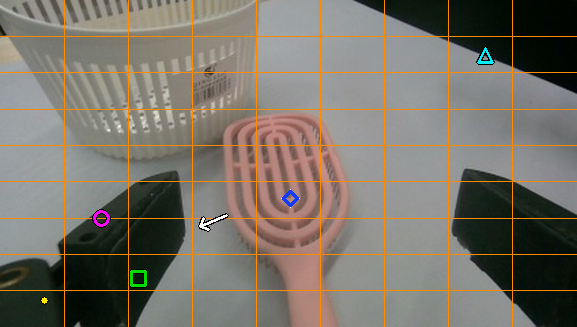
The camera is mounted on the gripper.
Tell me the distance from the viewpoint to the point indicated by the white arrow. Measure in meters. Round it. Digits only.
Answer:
0.19
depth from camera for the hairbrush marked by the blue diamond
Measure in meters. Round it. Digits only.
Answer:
0.18
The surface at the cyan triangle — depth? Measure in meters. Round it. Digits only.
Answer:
0.49
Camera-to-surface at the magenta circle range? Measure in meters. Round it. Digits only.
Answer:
0.06
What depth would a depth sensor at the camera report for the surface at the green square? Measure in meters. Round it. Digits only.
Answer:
0.07
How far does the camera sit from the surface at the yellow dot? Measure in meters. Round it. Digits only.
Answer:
0.05
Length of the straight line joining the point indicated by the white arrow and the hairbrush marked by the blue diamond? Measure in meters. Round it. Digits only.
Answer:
0.06
